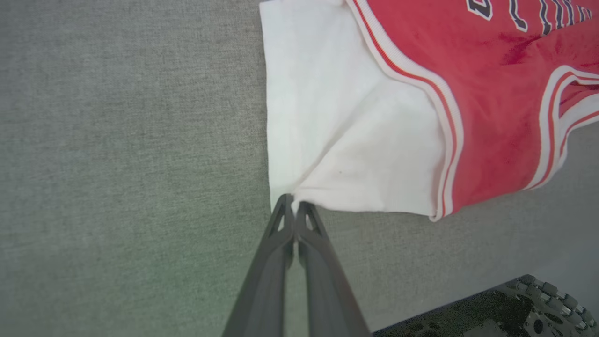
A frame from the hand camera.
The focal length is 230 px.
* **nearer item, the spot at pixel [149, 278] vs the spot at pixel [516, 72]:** The spot at pixel [149, 278].
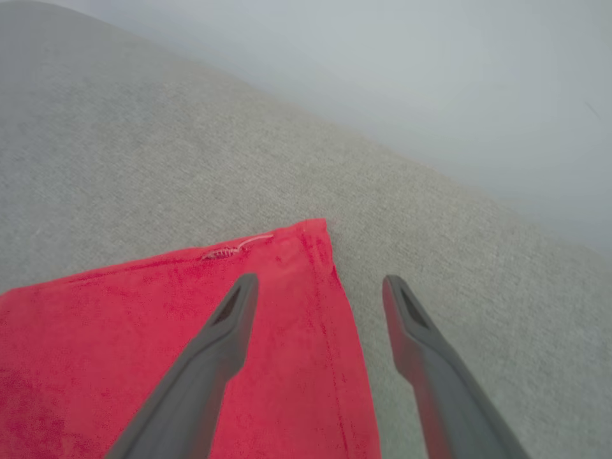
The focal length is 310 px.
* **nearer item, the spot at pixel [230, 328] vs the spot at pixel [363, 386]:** The spot at pixel [230, 328].
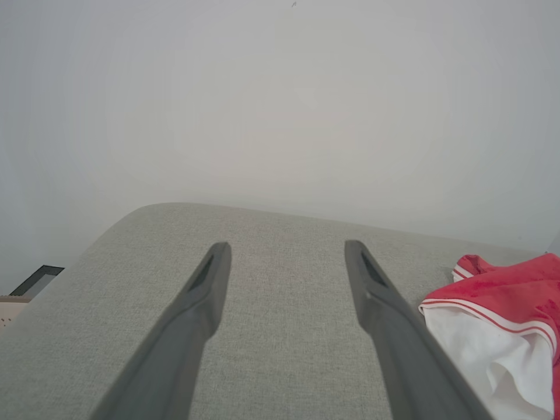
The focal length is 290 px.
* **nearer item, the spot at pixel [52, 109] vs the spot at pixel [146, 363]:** The spot at pixel [146, 363].
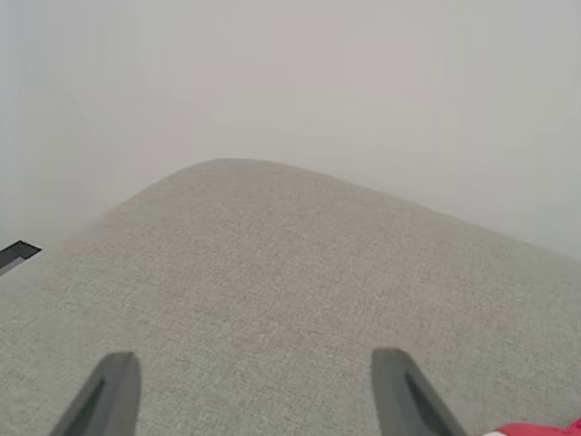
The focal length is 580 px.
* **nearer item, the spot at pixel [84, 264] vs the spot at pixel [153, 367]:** The spot at pixel [153, 367].
